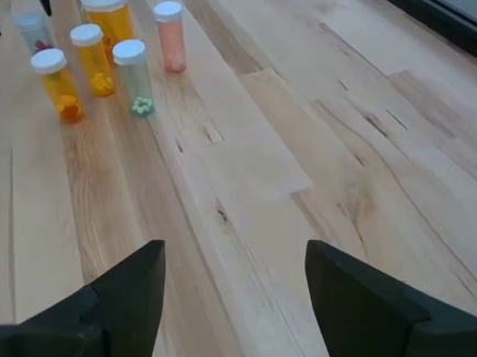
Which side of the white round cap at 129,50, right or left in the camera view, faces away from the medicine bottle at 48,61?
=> right
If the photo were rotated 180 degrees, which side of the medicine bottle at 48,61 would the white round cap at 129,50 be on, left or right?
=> left
